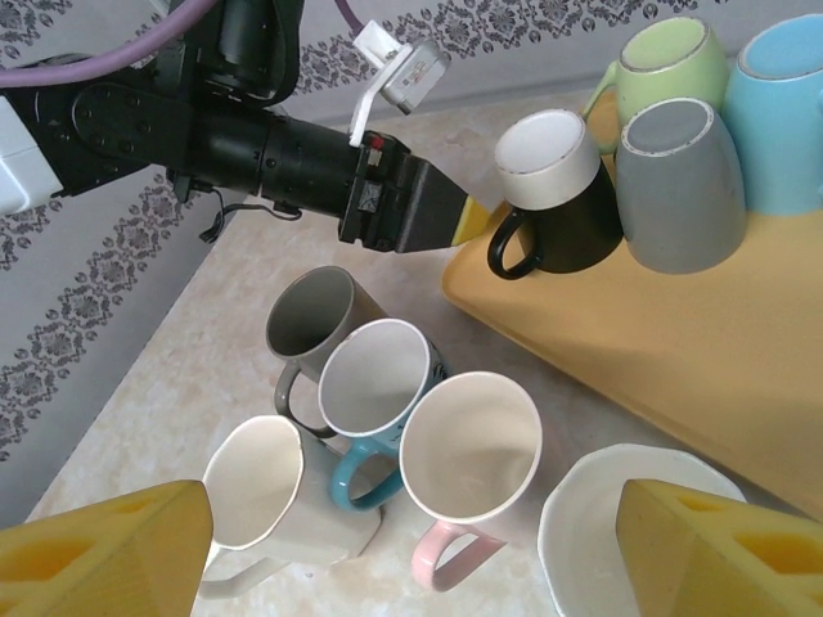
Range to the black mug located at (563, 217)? 37 centimetres
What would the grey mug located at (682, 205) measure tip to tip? 12 centimetres
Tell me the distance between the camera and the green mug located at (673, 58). 34 centimetres
